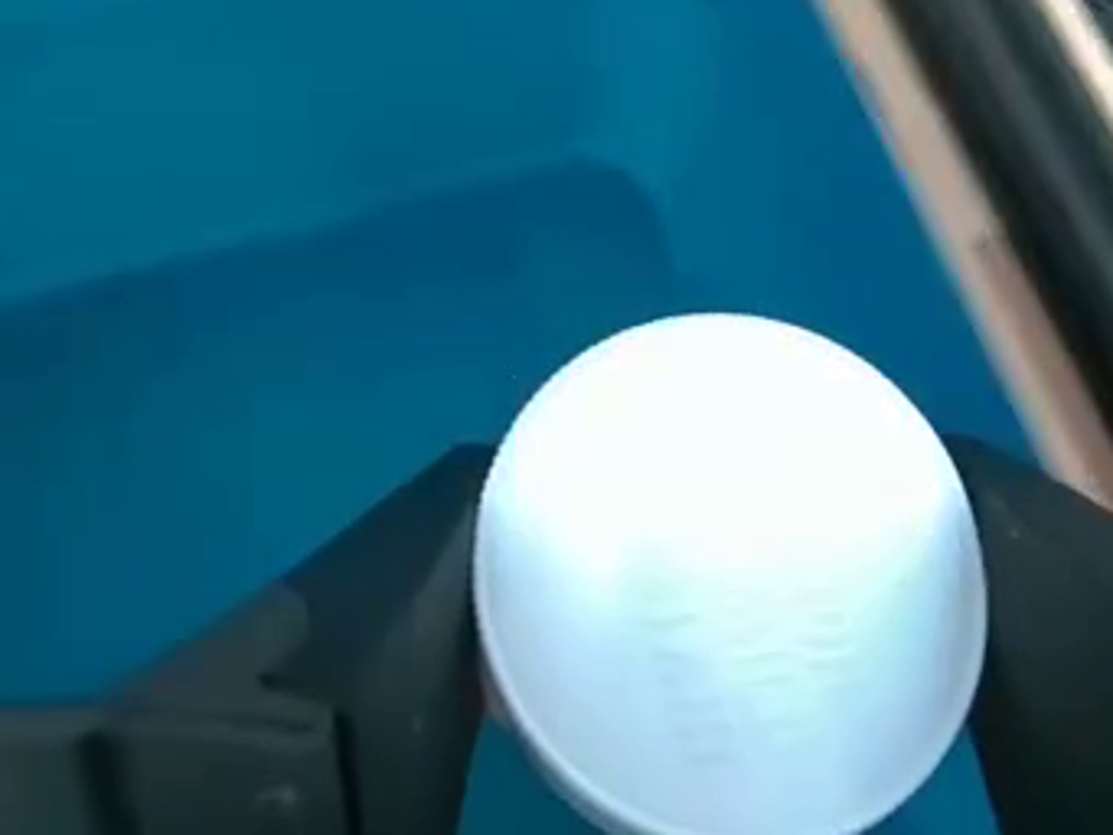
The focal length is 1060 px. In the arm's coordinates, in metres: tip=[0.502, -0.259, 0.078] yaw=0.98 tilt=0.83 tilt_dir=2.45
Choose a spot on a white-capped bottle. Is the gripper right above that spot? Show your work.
White-capped bottle: pixel (729, 582)
Going straight down, the gripper lands at: (674, 472)
Offset right in the image ≈ 0.001 m
Offset up in the image ≈ -0.015 m
Image right, in the arm's axes = (cos(yaw), sin(yaw)) = (cos(0.98), sin(0.98)) = (0.557, 0.830)
Image up, in the arm's axes = (-sin(yaw), cos(yaw)) = (-0.830, 0.557)
Move = offset right · image right + offset up · image up = 0.001 · (0.557, 0.830) + (-0.015) · (-0.830, 0.557) = (0.013, -0.008) m
Target = tip + move = (0.502, -0.259) + (0.013, -0.008) = (0.515, -0.267) m
Distance to move = √(0.013² + (-0.008)²) = 0.015 m
Lined up (within 0.02 m)? 0.015 < 0.02, so yes
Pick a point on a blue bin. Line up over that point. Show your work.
Blue bin: pixel (177, 321)
Going straight down, the gripper lands at: (674, 472)
Offset right in the image ≈ -0.072 m
Offset up in the image ≈ 0.047 m
Image right, in the arm's axes = (cos(yaw), sin(yaw)) = (cos(0.98), sin(0.98)) = (0.557, 0.830)
Image up, in the arm's axes = (-sin(yaw), cos(yaw)) = (-0.830, 0.557)
Move = offset right · image right + offset up · image up = -0.072 · (0.557, 0.830) + 0.047 · (-0.830, 0.557) = (-0.079, -0.034) m
Target = tip + move = (0.502, -0.259) + (-0.079, -0.034) = (0.423, -0.293) m
Distance to move = √((-0.079)² + (-0.034)²) = 0.086 m
Already lined up (within 0.02 m)? 0.086 ≥ 0.02, so no
